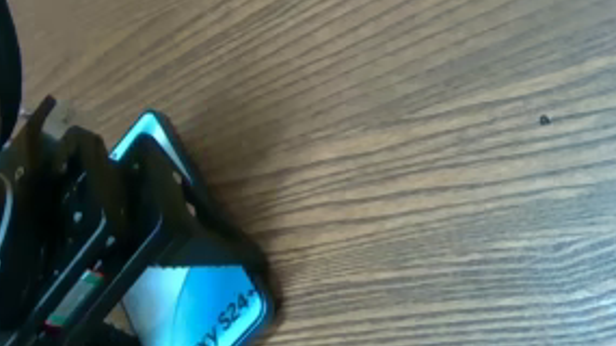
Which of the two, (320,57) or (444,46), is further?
(320,57)

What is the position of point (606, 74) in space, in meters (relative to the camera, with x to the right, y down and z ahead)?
(0.122, -0.040, 0.280)

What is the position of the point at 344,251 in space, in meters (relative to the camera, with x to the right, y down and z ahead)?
(0.017, 0.036, 0.327)

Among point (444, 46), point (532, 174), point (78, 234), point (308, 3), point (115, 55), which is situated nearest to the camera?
point (78, 234)

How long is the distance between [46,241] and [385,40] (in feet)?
0.596

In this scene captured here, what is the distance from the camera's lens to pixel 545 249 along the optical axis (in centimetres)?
27.6

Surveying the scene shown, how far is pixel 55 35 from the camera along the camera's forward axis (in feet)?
1.665

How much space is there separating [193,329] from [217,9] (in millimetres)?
189

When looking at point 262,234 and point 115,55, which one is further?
point 115,55

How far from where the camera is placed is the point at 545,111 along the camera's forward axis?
29.1 centimetres

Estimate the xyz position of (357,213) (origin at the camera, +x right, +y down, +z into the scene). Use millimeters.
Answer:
(24, 18, 329)

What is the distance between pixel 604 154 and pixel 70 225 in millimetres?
208

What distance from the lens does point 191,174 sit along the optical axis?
375mm

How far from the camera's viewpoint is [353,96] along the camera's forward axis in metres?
0.348

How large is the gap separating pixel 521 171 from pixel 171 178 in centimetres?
14.5

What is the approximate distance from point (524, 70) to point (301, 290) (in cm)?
14.4

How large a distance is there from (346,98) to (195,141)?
0.099m

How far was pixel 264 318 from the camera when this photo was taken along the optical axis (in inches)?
12.91

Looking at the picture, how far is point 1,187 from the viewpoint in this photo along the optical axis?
26.3 cm

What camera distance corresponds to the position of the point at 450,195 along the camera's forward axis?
1.001 feet

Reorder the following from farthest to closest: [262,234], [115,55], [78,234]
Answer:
[115,55] → [262,234] → [78,234]

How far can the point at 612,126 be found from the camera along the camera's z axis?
27.4 centimetres

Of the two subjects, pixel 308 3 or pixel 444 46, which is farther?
pixel 308 3
